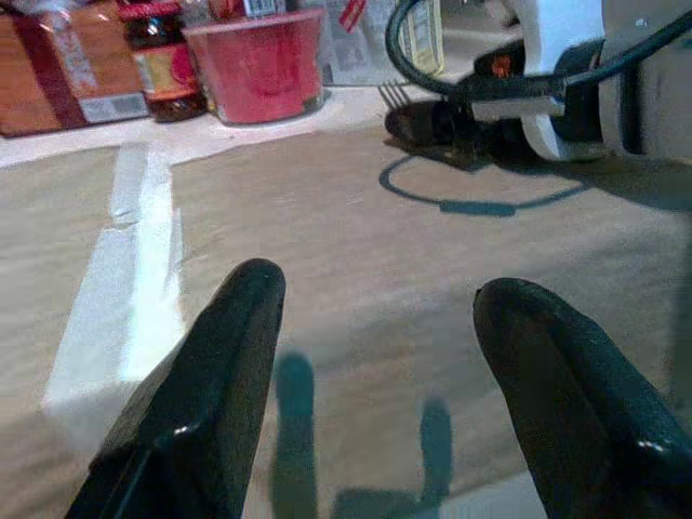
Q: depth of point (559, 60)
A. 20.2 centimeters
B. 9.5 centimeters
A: A
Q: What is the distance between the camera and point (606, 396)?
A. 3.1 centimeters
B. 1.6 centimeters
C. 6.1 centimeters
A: C
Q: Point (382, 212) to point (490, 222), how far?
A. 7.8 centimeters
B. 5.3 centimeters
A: B
